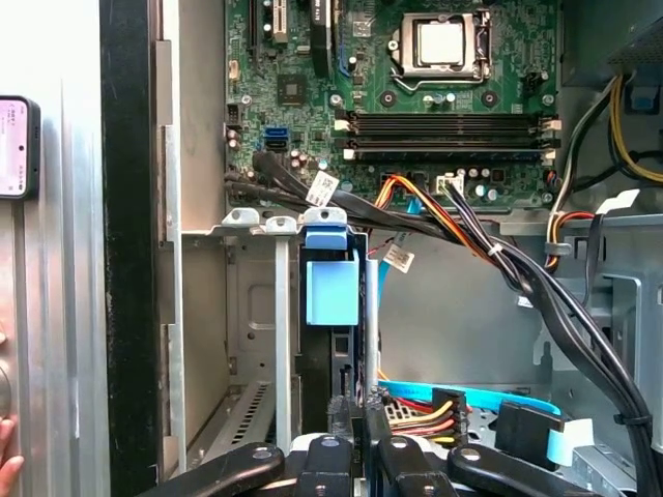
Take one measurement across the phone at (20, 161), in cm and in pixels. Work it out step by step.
Real span: about 7.7 cm
Edge pixels: (20, 96), (20, 198)
Span in pixels = 198 - 96 = 102 px
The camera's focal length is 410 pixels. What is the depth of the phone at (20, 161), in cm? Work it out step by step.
Depth = focal length * real span / span in pixels = 410 * 7.7 / 102 = 31.0 cm
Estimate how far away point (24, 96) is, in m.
0.31
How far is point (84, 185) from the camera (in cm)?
32.5
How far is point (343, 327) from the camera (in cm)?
17.3
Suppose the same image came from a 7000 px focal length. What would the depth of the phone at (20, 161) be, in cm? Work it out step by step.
Depth = focal length * real span / span in pixels = 7000 * 7.7 / 102 = 528.4 cm
